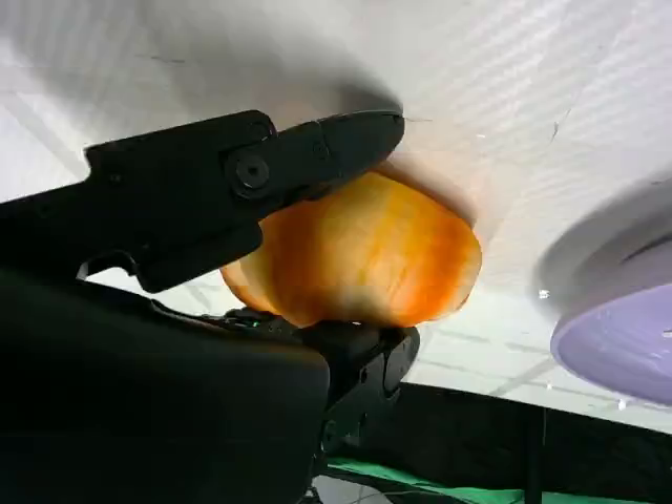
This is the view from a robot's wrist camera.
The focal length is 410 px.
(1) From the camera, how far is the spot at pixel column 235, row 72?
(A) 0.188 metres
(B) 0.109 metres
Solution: B
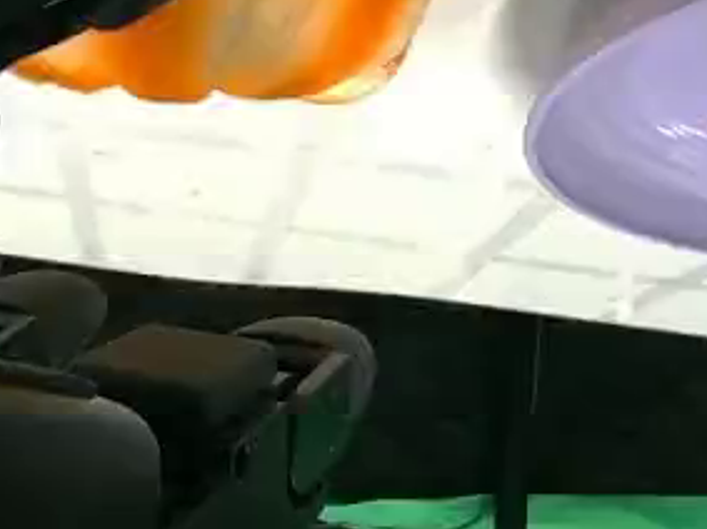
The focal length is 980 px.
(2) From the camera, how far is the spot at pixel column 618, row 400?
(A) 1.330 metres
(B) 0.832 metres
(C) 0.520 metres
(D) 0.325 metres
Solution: B
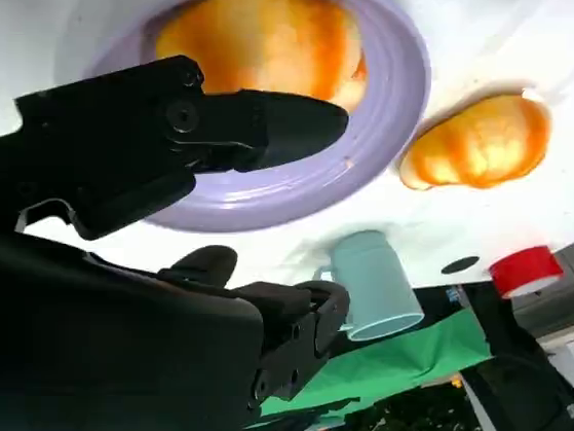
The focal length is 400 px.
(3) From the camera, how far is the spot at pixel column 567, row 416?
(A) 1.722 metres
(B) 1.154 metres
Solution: B
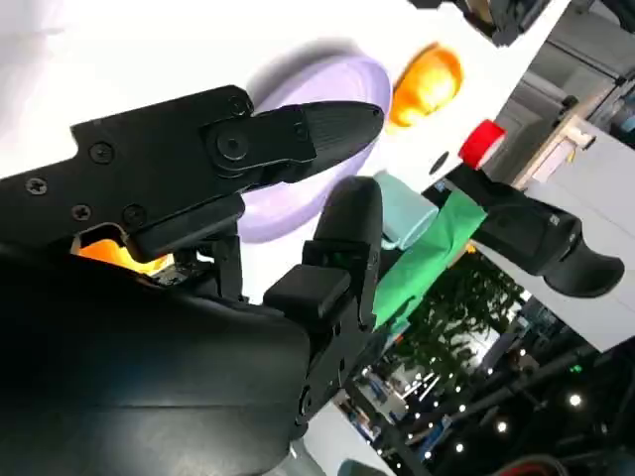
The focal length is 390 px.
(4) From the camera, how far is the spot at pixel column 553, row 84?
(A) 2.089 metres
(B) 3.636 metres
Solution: A
